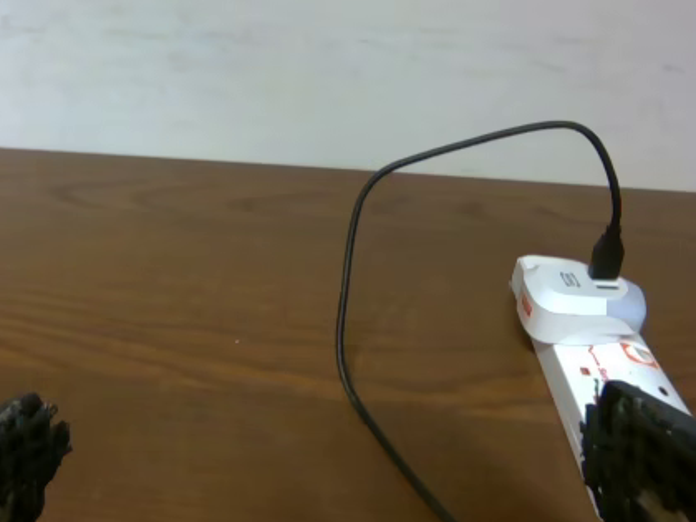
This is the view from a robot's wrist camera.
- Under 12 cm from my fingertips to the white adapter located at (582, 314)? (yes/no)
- no
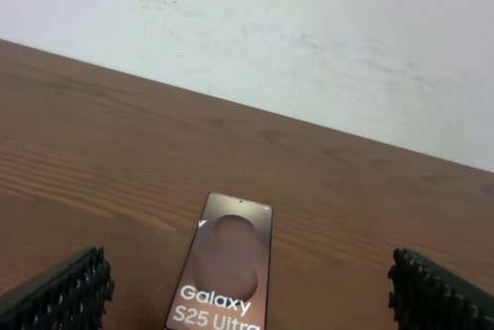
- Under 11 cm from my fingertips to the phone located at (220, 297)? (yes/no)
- no
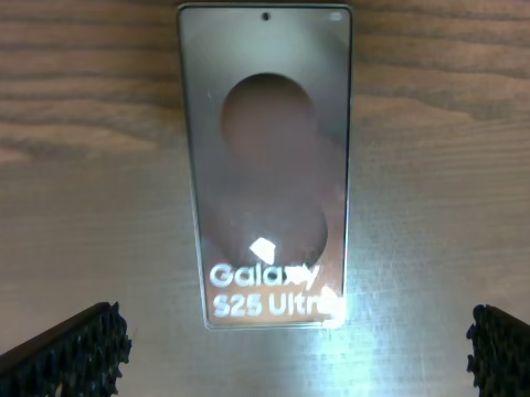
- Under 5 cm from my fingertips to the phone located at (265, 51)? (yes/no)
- no
